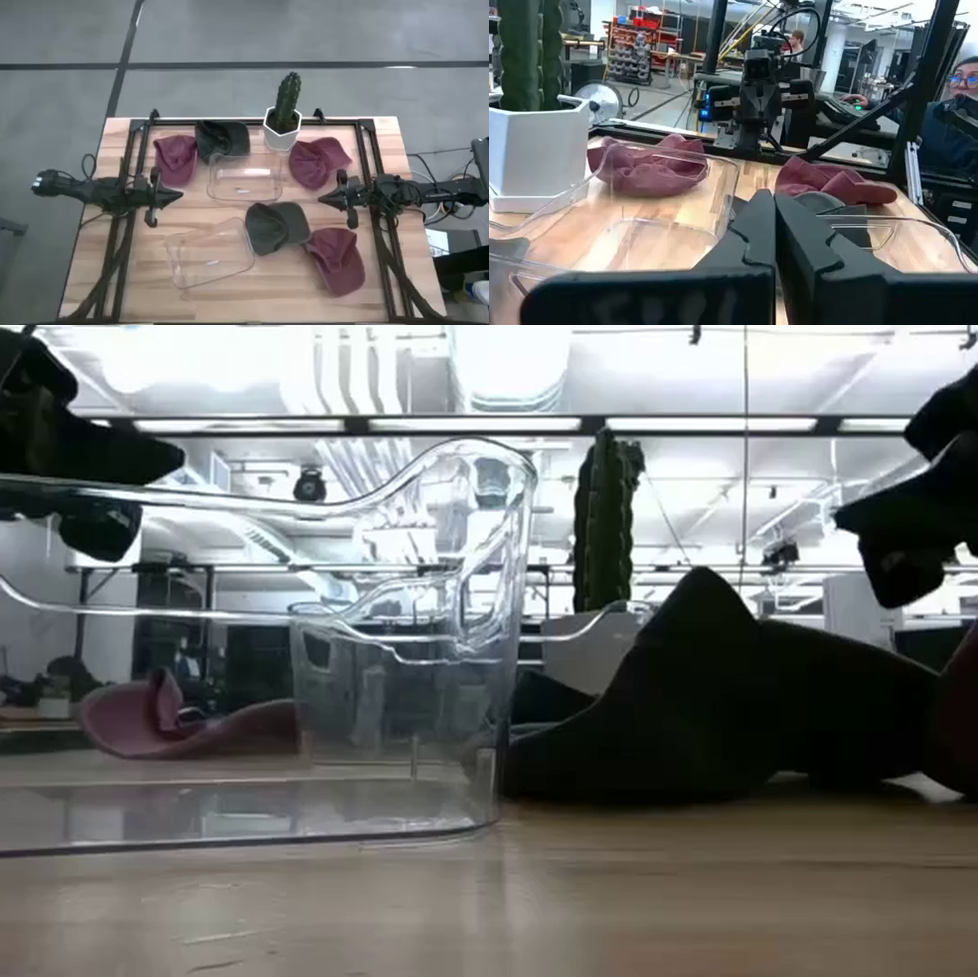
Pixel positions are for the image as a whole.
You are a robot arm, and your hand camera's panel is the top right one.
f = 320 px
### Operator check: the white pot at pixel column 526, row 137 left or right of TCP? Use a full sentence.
Relative to my fingers, the white pot at pixel column 526, row 137 is on my left.

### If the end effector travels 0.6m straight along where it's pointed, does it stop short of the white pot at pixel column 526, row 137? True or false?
False.

